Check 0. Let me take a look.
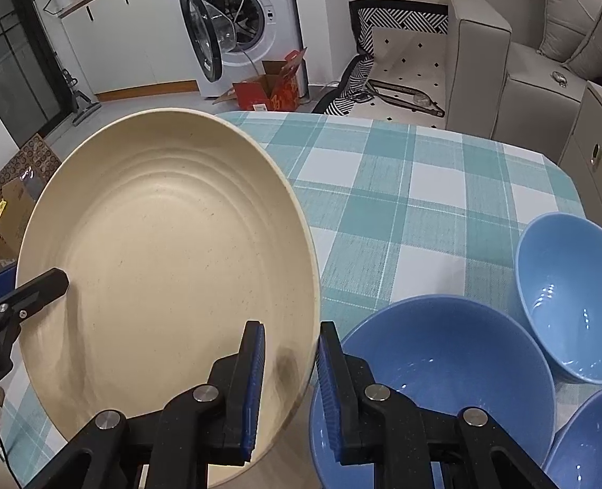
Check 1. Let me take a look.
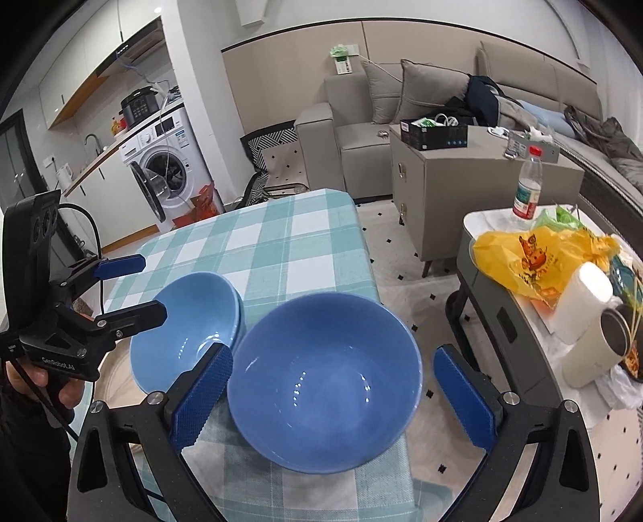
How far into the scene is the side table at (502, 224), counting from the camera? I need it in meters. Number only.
0.533
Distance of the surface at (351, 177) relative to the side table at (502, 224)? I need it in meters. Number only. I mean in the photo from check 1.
0.852
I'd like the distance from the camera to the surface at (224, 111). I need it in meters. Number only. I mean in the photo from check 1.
1.287
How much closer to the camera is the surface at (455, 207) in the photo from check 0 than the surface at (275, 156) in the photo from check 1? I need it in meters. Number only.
1.433
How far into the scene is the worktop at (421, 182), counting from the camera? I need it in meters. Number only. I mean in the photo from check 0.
0.405
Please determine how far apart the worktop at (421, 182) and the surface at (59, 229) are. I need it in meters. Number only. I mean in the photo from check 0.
0.401
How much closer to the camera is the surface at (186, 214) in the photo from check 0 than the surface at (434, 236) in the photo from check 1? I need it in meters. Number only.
0.577
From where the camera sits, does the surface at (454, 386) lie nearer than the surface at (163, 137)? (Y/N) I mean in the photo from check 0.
N
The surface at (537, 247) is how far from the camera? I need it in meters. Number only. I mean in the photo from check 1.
0.411
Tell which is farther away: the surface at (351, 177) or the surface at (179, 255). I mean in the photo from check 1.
surface at (351, 177)
